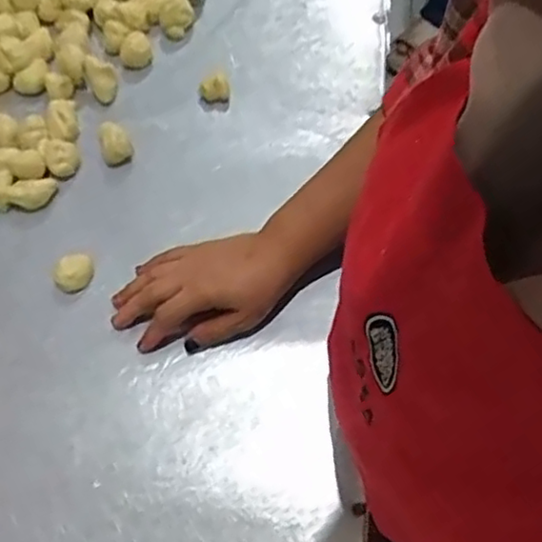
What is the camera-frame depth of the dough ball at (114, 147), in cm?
60.4
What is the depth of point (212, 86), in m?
0.616
